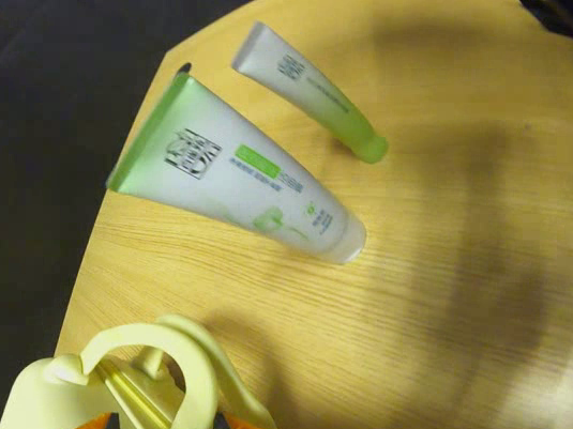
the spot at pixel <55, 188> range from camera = 42 cm
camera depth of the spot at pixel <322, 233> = 18 cm
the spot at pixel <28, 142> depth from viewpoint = 38 cm
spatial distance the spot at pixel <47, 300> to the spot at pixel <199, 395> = 46 cm
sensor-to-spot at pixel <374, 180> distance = 22 cm
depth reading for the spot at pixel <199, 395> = 12 cm
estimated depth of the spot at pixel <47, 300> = 42 cm
